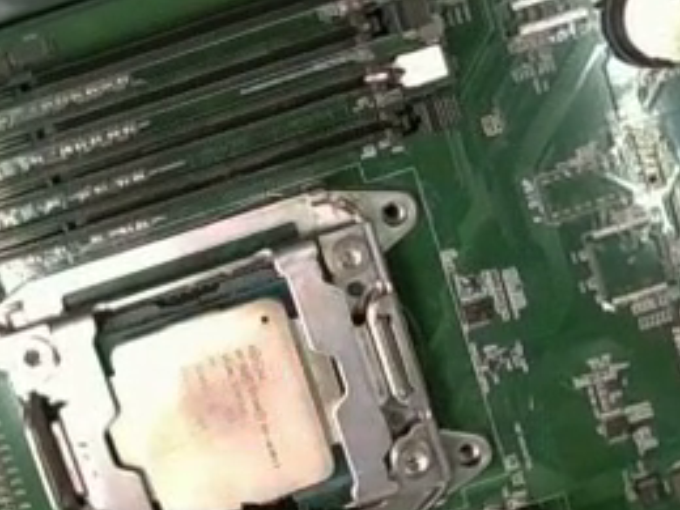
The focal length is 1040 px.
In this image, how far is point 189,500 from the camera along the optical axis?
0.736ft

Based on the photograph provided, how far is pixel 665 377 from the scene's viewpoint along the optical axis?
0.237 metres

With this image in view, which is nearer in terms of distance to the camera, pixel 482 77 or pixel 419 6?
pixel 419 6

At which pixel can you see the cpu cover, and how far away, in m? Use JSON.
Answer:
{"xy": [377, 341], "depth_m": 0.223}

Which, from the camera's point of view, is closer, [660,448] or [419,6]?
[419,6]

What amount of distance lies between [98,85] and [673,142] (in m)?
0.123

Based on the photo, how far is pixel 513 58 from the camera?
22.0 centimetres

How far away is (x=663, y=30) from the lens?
0.708 ft

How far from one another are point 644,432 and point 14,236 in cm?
14.4

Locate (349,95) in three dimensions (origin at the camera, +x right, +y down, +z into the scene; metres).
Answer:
(0.002, -0.033, 0.216)

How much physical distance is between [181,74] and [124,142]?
1.9 centimetres

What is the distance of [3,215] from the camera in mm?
215

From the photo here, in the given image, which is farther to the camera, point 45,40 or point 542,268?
point 542,268

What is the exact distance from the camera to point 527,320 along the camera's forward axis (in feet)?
0.759

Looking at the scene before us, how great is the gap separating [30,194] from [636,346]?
135 millimetres

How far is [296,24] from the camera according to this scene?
21.2 centimetres

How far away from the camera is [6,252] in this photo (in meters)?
0.217

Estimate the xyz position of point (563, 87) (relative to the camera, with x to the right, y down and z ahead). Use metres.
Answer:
(0.047, -0.036, 0.222)
